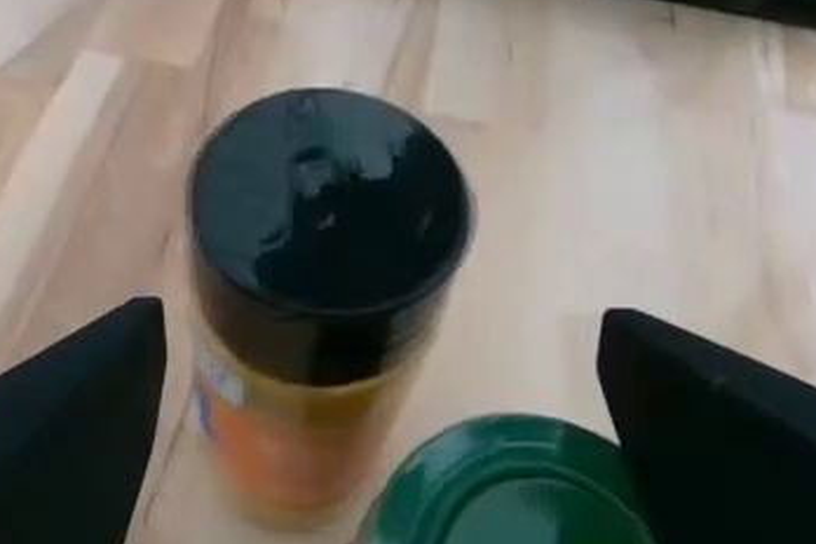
In the camera view, does sliding the dark-lidded orange jar at column 329, row 202 away from the green-lidded jar at column 502, row 533 mean moving it left or right?
Answer: Left.
Which way would a fan aimed from the dark-lidded orange jar at column 329, row 202 at the green-lidded jar at column 502, row 533 push the air, left or right as seen by the camera?
Answer: Right.
Which of the dark-lidded orange jar at column 329, row 202 or the green-lidded jar at column 502, row 533 would a wiper moving upward from the image's bottom border reach sooner?
Answer: The green-lidded jar.
